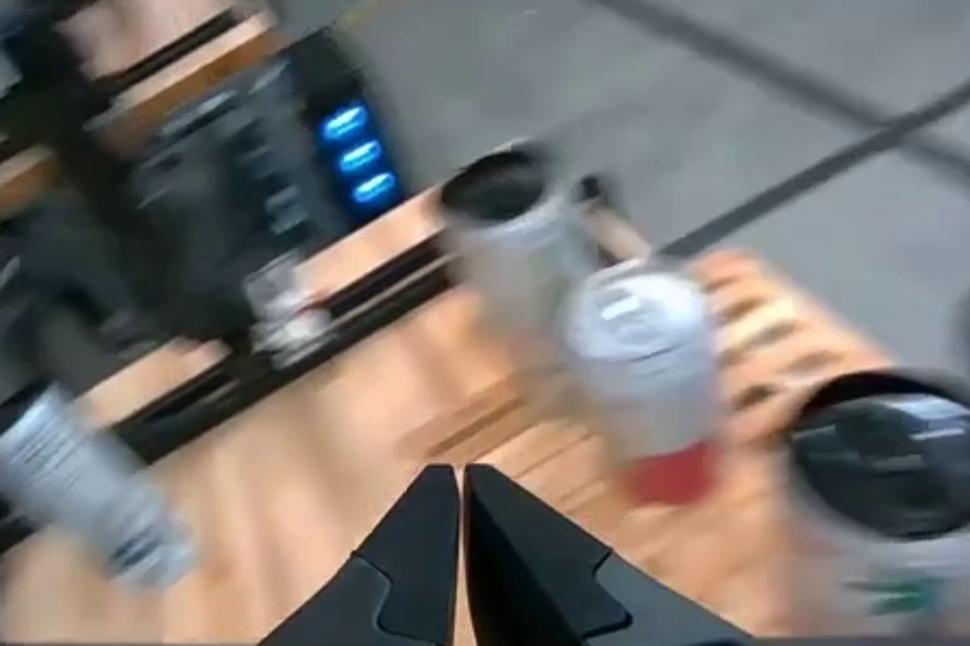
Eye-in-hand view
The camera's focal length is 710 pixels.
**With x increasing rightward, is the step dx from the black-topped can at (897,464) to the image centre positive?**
no

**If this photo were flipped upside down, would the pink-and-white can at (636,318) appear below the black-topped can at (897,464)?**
yes

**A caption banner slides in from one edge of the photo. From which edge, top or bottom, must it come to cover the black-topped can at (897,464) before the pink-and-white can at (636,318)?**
bottom

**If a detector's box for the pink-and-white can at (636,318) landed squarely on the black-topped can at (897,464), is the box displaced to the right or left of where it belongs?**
right

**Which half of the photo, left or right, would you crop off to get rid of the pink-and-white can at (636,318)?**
right

